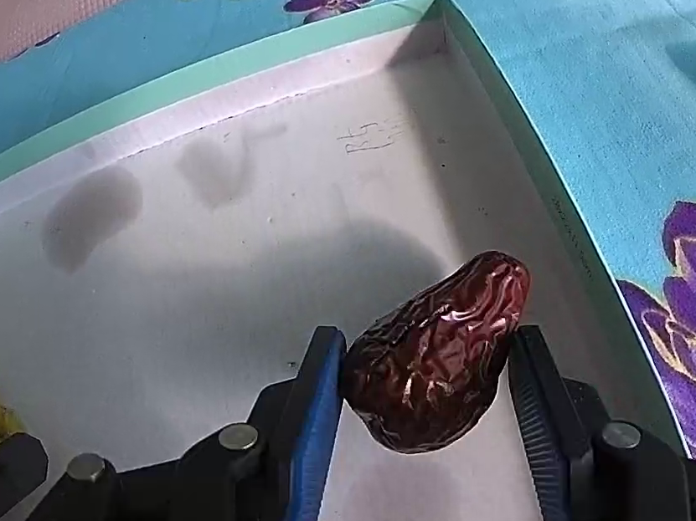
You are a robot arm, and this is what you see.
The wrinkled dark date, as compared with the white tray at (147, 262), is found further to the right in the image.
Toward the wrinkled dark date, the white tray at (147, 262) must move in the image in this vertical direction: down.
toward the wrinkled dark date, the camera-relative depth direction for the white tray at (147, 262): closer
